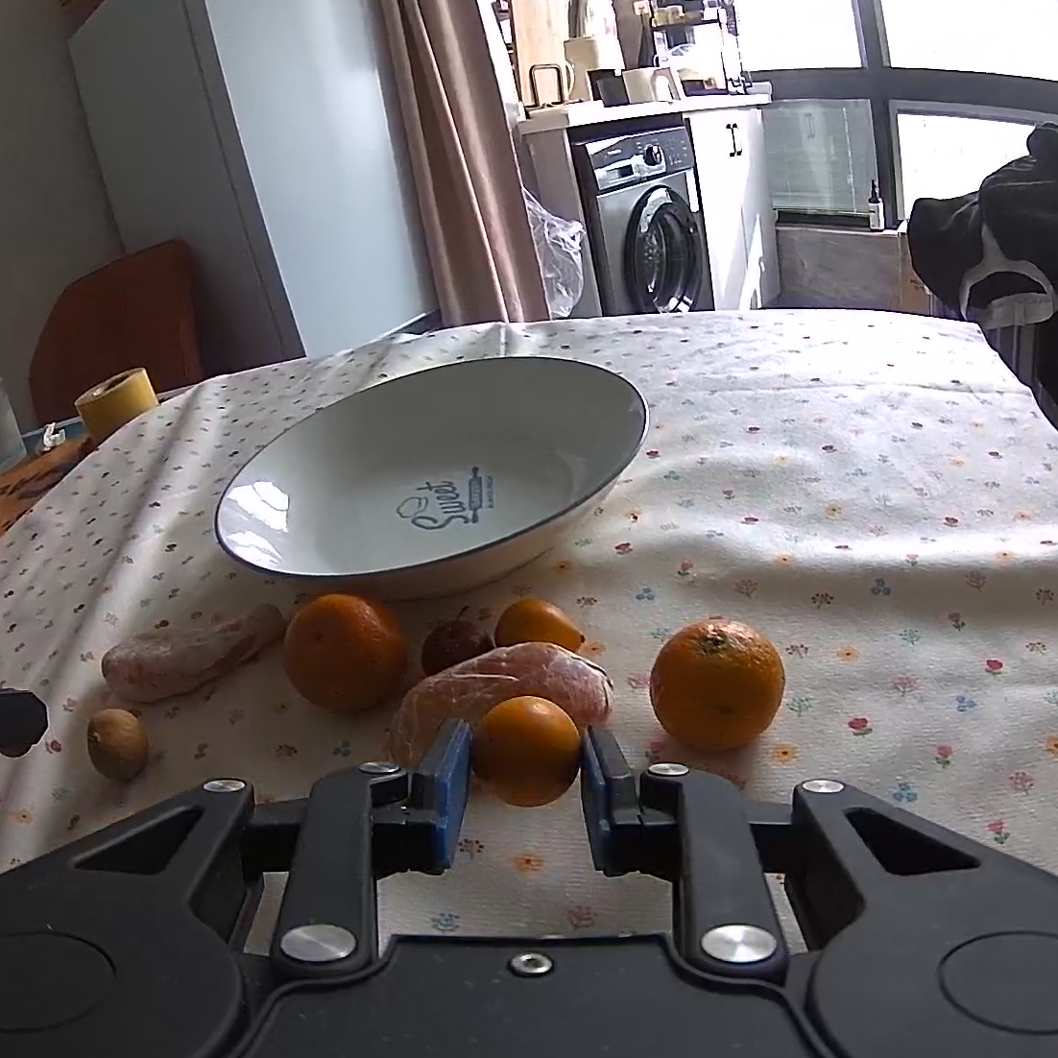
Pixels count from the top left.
object width the small orange fruit @ (522,739) ... 2 centimeters
the small orange fruit @ (522,739) vs the white bowl @ (438,480) nearer camera ... the small orange fruit
